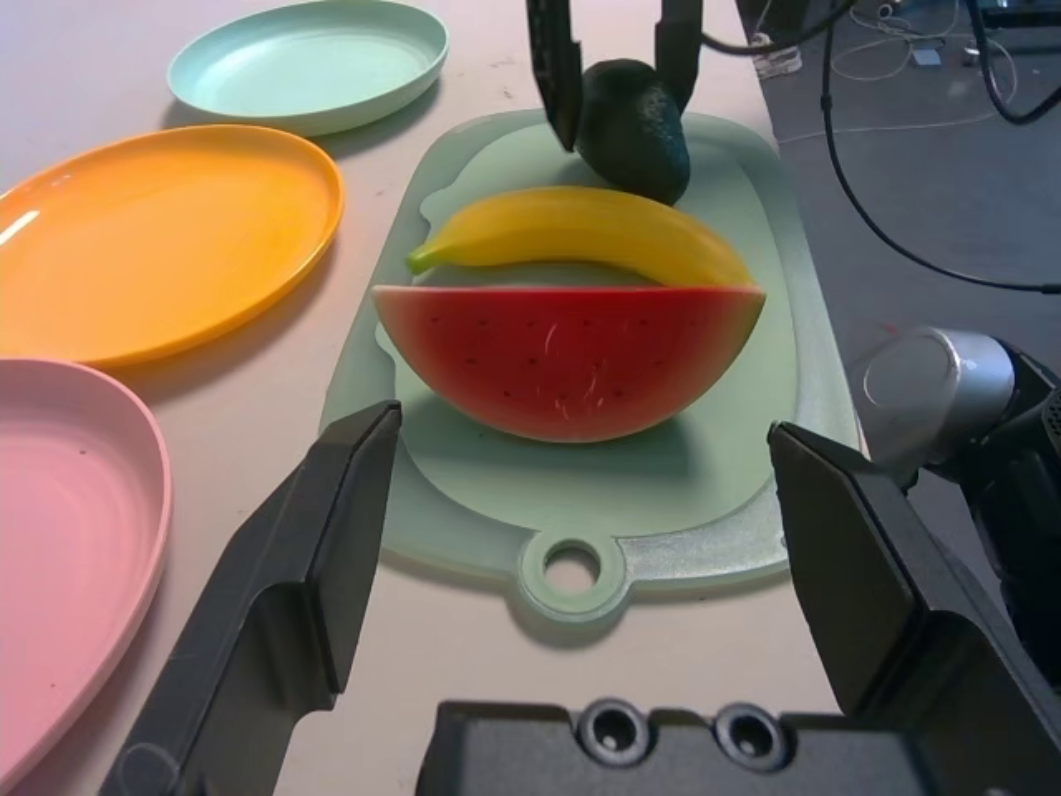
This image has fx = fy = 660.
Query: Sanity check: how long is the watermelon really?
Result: 10.9 centimeters
